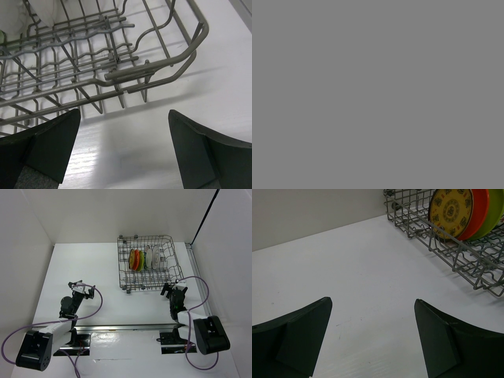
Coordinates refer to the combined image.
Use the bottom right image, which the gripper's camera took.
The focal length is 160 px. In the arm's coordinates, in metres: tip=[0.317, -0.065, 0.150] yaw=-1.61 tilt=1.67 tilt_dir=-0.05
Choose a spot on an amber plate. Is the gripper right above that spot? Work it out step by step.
Amber plate: pixel (450, 211)
Where the gripper would land: (384, 356)
Offset right in the image ≈ 0.188 m
Offset up in the image ≈ 0.321 m
Image right, in the arm's axes = (cos(yaw), sin(yaw)) = (cos(-1.61), sin(-1.61)) = (-0.039, -0.999)
Image up, in the arm's axes = (-sin(yaw), cos(yaw)) = (0.999, -0.039)
Move = offset right × image right + offset up × image up = 0.188 × (-0.039, -0.999) + 0.321 × (0.999, -0.039) = (0.313, -0.200) m
Goal = tip + move = (0.317, -0.065) + (0.313, -0.200) = (0.630, -0.265) m
Distance to move = √(0.313² + (-0.200)²) = 0.371 m
Lined up (within 0.02 m)? 0.371 ≥ 0.02, so no
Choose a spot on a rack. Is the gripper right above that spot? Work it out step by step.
Rack: pixel (476, 269)
Where the gripper would land: (384, 356)
Offset right in the image ≈ 0.211 m
Offset up in the image ≈ 0.174 m
Image right, in the arm's axes = (cos(yaw), sin(yaw)) = (cos(-1.61), sin(-1.61)) = (-0.039, -0.999)
Image up, in the arm's axes = (-sin(yaw), cos(yaw)) = (0.999, -0.039)
Move = offset right × image right + offset up × image up = 0.211 × (-0.039, -0.999) + 0.174 × (0.999, -0.039) = (0.166, -0.218) m
Goal = tip + move = (0.317, -0.065) + (0.166, -0.218) = (0.483, -0.283) m
Distance to move = √(0.166² + (-0.218)²) = 0.274 m
Lined up (within 0.02 m)? 0.274 ≥ 0.02, so no
